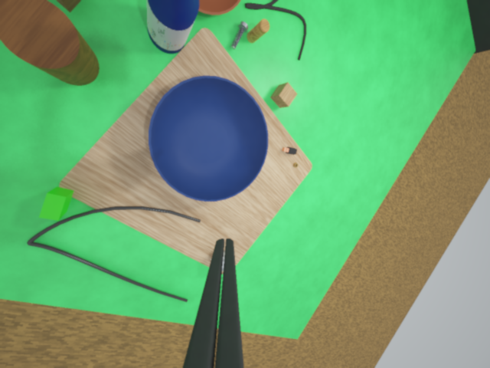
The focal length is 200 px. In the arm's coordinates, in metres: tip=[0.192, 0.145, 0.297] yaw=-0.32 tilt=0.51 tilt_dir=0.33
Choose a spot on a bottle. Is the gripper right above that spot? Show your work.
Bottle: pixel (171, 23)
Spot straight below the gripper: (175, 166)
Error right in the picture ≈ 0.004 m
Error up in the picture ≈ 0.163 m
Picture right, in the arm's axes = (cos(yaw), sin(yaw)) = (cos(-0.32), sin(-0.32)) = (0.949, -0.315)
Picture up, in the arm's axes = (-sin(yaw), cos(yaw)) = (0.315, 0.949)
Move = error right × picture right + error up × picture up = 0.004 × (0.949, -0.315) + 0.163 × (0.315, 0.949) = (0.055, 0.153) m
Goal = tip + move = (0.192, 0.145) + (0.055, 0.153) = (0.247, 0.298) m
Distance to move = √(0.055² + 0.153²) = 0.163 m
Lined up (within 0.02 m)? 0.163 ≥ 0.02, so no
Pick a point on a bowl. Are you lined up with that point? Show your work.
Bowl: pixel (208, 138)
Spot straight below the gripper: (175, 166)
Error right in the picture ≈ 0.060 m
Error up in the picture ≈ 0.042 m
Picture right, in the arm's axes = (cos(yaw), sin(yaw)) = (cos(-0.32), sin(-0.32)) = (0.949, -0.315)
Picture up, in the arm's axes = (-sin(yaw), cos(yaw)) = (0.315, 0.949)
Move = error right × picture right + error up × picture up = 0.060 × (0.949, -0.315) + 0.042 × (0.315, 0.949) = (0.070, 0.021) m
Goal = tip + move = (0.192, 0.145) + (0.070, 0.021) = (0.262, 0.166) m
Distance to move = √(0.070² + 0.021²) = 0.073 m
Lined up (within 0.02 m)? 0.073 ≥ 0.02, so no
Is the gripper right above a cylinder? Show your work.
Cylinder: pixel (47, 41)
Spot straight below the gripper: (175, 166)
Error right in the picture ≈ -0.103 m
Error up in the picture ≈ 0.135 m
Picture right, in the arm's axes = (cos(yaw), sin(yaw)) = (cos(-0.32), sin(-0.32)) = (0.949, -0.315)
Picture up, in the arm's axes = (-sin(yaw), cos(yaw)) = (0.315, 0.949)
Move = error right × picture right + error up × picture up = -0.103 × (0.949, -0.315) + 0.135 × (0.315, 0.949) = (-0.055, 0.161) m
Goal = tip + move = (0.192, 0.145) + (-0.055, 0.161) = (0.137, 0.306) m
Distance to move = √((-0.055)² + 0.161²) = 0.170 m
Lined up (within 0.02 m)? 0.170 ≥ 0.02, so no
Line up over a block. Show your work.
Block: pixel (56, 203)
Spot straight below the gripper: (175, 166)
Error right in the picture ≈ -0.148 m
Error up in the picture ≈ -0.032 m
Picture right, in the arm's axes = (cos(yaw), sin(yaw)) = (cos(-0.32), sin(-0.32)) = (0.949, -0.315)
Picture up, in the arm's axes = (-sin(yaw), cos(yaw)) = (0.315, 0.949)
Move = error right × picture right + error up × picture up = -0.148 × (0.949, -0.315) + (-0.032) × (0.315, 0.949) = (-0.151, 0.016) m
Goal = tip + move = (0.192, 0.145) + (-0.151, 0.016) = (0.041, 0.161) m
Distance to move = √((-0.151)² + 0.016²) = 0.152 m
Lined up already (within 0.02 m)? 0.152 ≥ 0.02, so no
